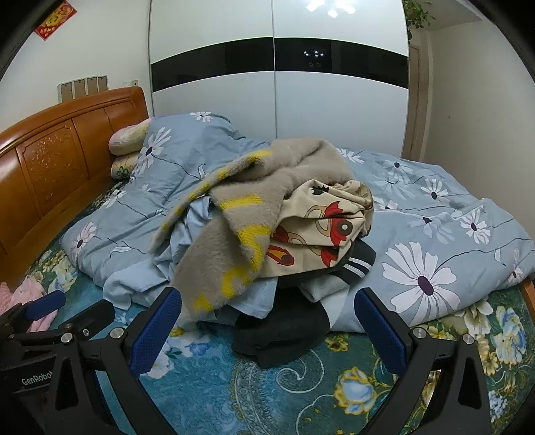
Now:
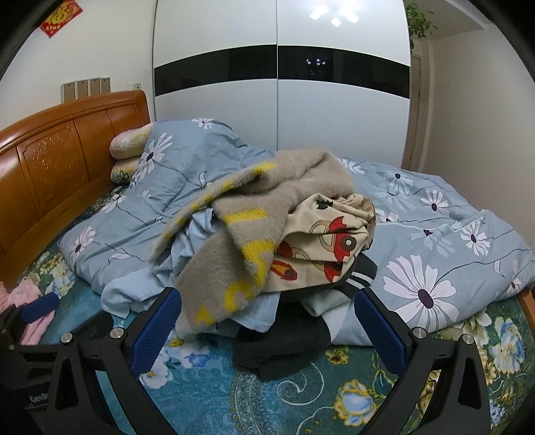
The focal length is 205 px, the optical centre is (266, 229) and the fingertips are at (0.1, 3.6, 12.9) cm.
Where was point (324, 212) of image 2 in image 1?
[319, 197]
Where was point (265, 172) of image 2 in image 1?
[260, 159]
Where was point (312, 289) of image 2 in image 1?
[309, 274]
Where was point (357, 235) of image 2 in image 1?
[354, 219]
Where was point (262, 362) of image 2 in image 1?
[261, 349]
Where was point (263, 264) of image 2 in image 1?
[259, 248]
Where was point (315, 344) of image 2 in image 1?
[313, 330]
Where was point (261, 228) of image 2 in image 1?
[256, 213]
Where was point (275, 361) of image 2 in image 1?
[274, 348]
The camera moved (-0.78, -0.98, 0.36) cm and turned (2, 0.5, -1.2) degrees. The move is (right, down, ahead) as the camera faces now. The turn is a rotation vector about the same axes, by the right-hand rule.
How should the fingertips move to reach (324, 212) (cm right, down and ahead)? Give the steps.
Same point in image 1: (319, 197)
Lens distortion: small
With the camera's turn undone = (319, 197) rotated by (-2, -0.5, 1.2) degrees = (317, 205)
Parallax in x = 317 - 324 = -7 px, too small to triangulate
Estimated depth ≈ 28.4 cm
Right of the camera ≈ 8.2 cm
Down from the camera ≈ -2.5 cm
From the fingertips = (right, down, depth) - fingertips = (8.2, -2.5, 28.4) - (0.1, 3.6, 12.9) = (8.1, -6.1, 15.5) cm
Between the fingers? no
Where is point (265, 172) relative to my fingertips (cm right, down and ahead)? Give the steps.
Same point in image 1: (260, 159)
Lens distortion: small
With the camera's turn undone = (260, 159) rotated by (-2, -0.5, 1.2) degrees = (260, 167)
Parallax in x = 260 - 265 = -5 px, too small to triangulate
Estimated depth ≈ 26.3 cm
Right of the camera ≈ -0.1 cm
Down from the camera ≈ -7.5 cm
From the fingertips = (right, down, depth) - fingertips = (-0.1, -7.5, 26.3) - (0.1, 3.6, 12.9) = (-0.2, -11.1, 13.4) cm
Between the fingers? no
